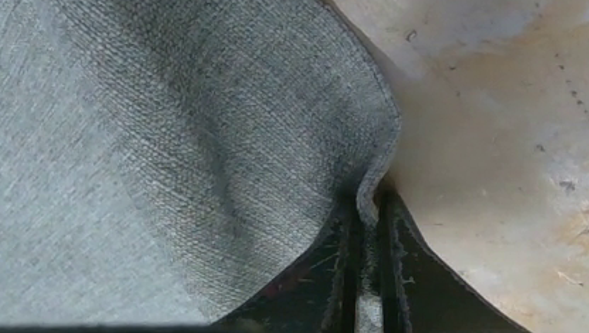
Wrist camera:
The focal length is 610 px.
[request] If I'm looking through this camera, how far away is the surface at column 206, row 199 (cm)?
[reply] Measured from the camera, the surface at column 206, row 199 is 16.7 centimetres away.
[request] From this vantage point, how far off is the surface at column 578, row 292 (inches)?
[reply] The z-distance from the camera to the surface at column 578, row 292 is 5.8 inches.
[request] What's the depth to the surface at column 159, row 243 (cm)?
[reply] Relative to the camera, the surface at column 159, row 243 sits at a depth of 19.0 centimetres.
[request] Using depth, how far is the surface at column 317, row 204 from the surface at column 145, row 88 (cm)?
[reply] The Euclidean distance from the surface at column 317, row 204 to the surface at column 145, row 88 measures 4.9 centimetres.
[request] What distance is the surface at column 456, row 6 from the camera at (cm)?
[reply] Measured from the camera, the surface at column 456, row 6 is 10.2 centimetres away.
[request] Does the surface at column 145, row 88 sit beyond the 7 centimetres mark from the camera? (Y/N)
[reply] Y.
